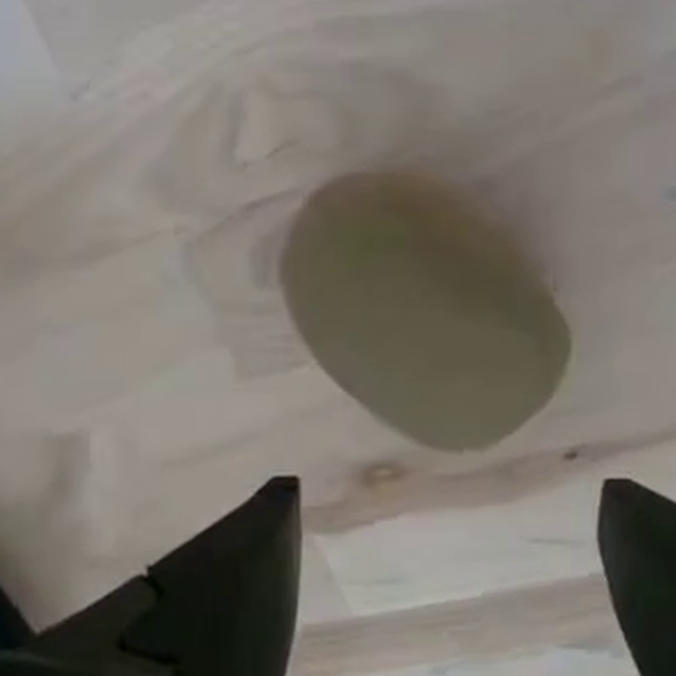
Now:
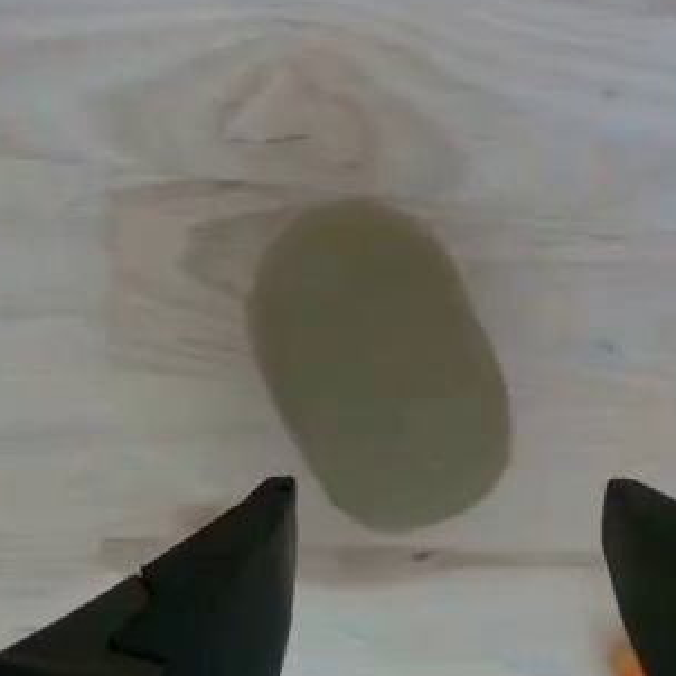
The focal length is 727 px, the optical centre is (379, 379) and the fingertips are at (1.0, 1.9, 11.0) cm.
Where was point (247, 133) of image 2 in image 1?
[250, 155]
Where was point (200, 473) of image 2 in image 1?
[347, 435]
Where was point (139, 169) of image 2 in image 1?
[195, 221]
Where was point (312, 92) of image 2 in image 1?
[281, 99]
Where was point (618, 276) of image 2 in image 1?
[652, 117]
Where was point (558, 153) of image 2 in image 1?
[525, 32]
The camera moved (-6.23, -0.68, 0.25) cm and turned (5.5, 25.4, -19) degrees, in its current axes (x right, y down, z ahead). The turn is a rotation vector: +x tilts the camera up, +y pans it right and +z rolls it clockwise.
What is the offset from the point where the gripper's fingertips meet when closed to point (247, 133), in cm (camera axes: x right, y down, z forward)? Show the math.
Match in image 1: (250, 155)
Lens distortion: small
Without the rotation = (250, 155) rotated by (-5.5, -25.4, 19) degrees = (-32, 106)
Disparity in x = -32 − 247 = -279 px
Pixels from centre = -32 − 379 = -411 px
Depth = (focal length × move right − pixels from centre × move ahead) ÷ disparity = (727 × (-6.23) − (-411) × 0.25) ÷ (-279) = (-4529.21 − (-102.75)) ÷ (-279) = -4426.46 ÷ (-279) = 15.9 cm
Right of the camera = (x − centre x) × depth ÷ focal length = (247 − 379) × 15.9 ÷ 727 = -2.9 cm
Down from the camera = (y − centre y) × depth ÷ focal length = (133 − 379) × 15.9 ÷ 727 = -5.4 cm
Offset = (right, down, depth) − fingertips = (-2.9, -5.4, 15.9) − (1.0, 1.9, 11.0) = (-3.9, -7.3, 4.9) cm
Between the fingers? no
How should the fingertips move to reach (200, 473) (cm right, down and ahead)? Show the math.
Match in image 1: (347, 435)
Lens distortion: small
Without the rotation = (347, 435) rotated by (-5.5, -25.4, 19) degrees = (-36, 444)
Disparity in x = -36 − 200 = -236 px
Pixels from centre = -36 − 379 = -415 px
Depth = (focal length × move right − pixels from centre × move ahead) ÷ disparity = (727 × (-6.23) − (-415) × 0.25) ÷ (-236) = (-4529.21 − (-103.75)) ÷ (-236) = -4425.46 ÷ (-236) = 18.8 cm
Right of the camera = (x − centre x) × depth ÷ focal length = (200 − 379) × 18.8 ÷ 727 = -4.6 cm
Down from the camera = (y − centre y) × depth ÷ focal length = (473 − 379) × 18.8 ÷ 727 = 2.4 cm
Offset = (right, down, depth) − fingertips = (-4.6, 2.4, 18.8) − (1.0, 1.9, 11.0) = (-5.6, 0.5, 7.8) cm
Between the fingers? no
